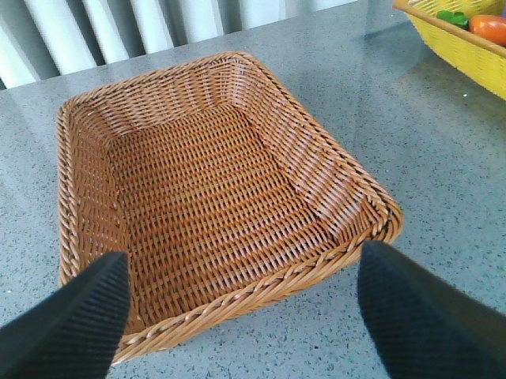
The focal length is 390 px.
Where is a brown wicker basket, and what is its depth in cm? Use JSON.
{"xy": [198, 170], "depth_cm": 41.9}
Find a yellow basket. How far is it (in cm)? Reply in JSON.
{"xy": [475, 55], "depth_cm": 47.5}
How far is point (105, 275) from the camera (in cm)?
9.1
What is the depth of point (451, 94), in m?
0.48
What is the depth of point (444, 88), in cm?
49.2
